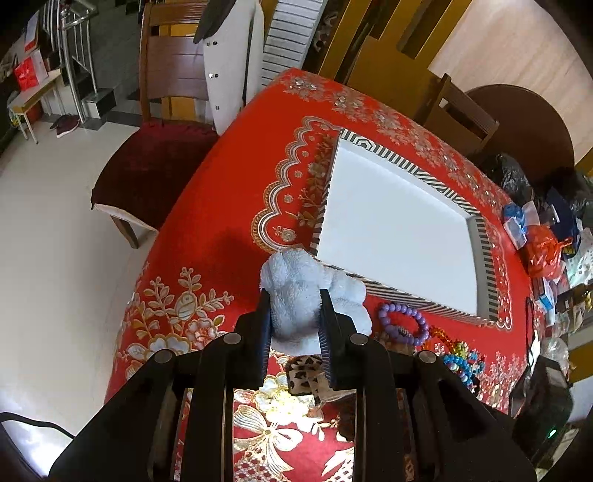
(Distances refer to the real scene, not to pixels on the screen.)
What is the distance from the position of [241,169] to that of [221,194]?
0.046 metres

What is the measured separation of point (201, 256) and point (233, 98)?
2.253ft

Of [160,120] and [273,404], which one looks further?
[160,120]

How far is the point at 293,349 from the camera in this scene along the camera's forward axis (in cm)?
10.7

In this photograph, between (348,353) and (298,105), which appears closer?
(348,353)

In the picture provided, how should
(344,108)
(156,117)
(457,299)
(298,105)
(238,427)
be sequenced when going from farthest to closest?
(156,117) → (344,108) → (298,105) → (457,299) → (238,427)

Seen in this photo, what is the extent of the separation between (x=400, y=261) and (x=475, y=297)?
185 millimetres

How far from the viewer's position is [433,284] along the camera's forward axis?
0.882 feet

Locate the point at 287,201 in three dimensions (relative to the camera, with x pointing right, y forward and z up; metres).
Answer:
(-0.007, 0.262, 0.047)

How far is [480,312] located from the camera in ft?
0.888

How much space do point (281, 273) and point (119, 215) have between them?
0.631m

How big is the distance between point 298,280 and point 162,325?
0.464 ft

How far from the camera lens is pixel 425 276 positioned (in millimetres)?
271

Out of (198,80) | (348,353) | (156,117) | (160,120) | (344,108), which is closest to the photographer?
(348,353)

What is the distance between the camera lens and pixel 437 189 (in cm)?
34.1

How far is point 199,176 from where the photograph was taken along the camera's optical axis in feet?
0.814

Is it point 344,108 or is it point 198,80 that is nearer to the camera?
point 344,108

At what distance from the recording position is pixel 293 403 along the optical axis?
0.555 ft

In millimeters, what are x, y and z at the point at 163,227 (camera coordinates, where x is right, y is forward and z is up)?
(-139, 214, 16)

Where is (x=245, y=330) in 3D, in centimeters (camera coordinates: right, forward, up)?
(-2.0, 8.6, -3.6)

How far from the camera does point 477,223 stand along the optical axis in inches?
13.45

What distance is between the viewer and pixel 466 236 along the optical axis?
0.345 metres

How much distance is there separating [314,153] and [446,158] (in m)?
0.419
